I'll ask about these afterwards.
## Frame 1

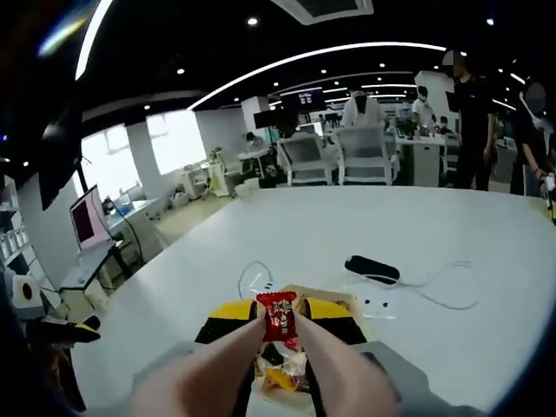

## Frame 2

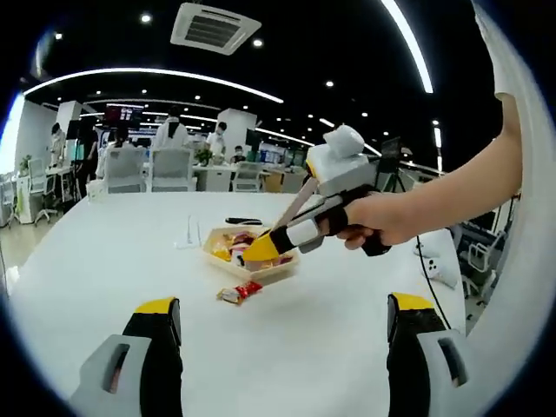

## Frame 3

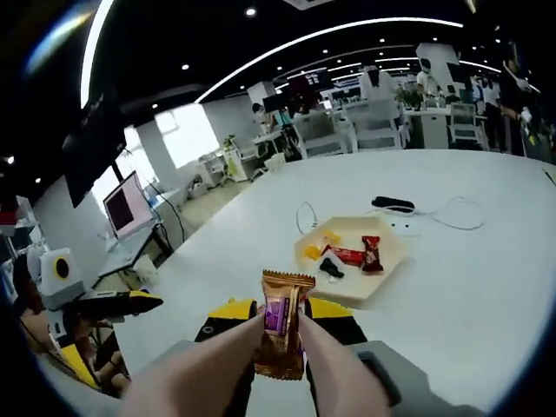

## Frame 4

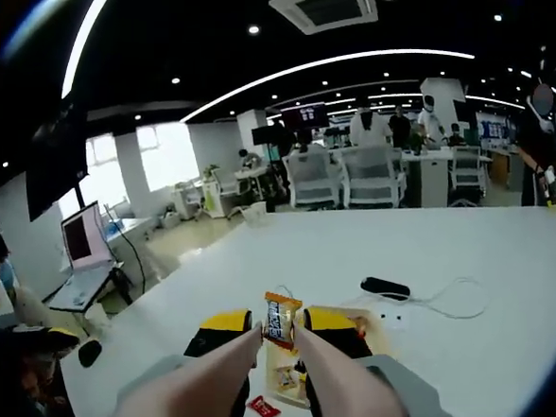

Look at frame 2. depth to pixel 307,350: 0.18 m
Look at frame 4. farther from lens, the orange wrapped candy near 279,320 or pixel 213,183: Pixel 213,183
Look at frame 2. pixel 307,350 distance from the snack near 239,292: 0.14 m
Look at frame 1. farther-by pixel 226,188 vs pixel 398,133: 1.46 m
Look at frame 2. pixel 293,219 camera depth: 0.23 m
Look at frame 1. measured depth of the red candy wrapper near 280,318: 0.10 m
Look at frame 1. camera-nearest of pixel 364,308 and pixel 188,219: Pixel 364,308
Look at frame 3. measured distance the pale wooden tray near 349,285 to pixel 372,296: 0.05 m
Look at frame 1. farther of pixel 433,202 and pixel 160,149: Pixel 160,149
